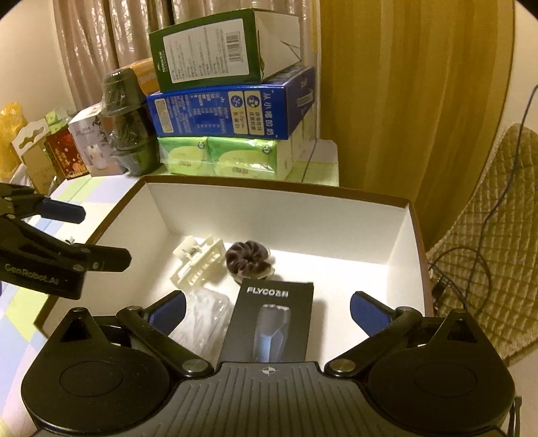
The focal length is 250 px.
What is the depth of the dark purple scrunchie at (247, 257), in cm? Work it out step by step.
True size ≈ 5.6 cm
Edge pixels: (226, 266), (271, 255)
Size in pixels = sqrt((271 - 226)^2 + (266 - 255)^2) = 46 px
Depth = focal length * true size / size in pixels = 250 * 5.6 / 46 = 30.4 cm
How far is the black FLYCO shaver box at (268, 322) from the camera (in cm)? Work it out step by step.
True size ≈ 7.4 cm
Edge pixels: (230, 320), (309, 325)
Size in pixels = sqrt((309 - 230)^2 + (325 - 320)^2) = 79 px
Depth = focal length * true size / size in pixels = 250 * 7.4 / 79 = 23.4 cm
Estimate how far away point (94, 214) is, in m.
0.441
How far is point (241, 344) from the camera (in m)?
0.210
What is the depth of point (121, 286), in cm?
27.9
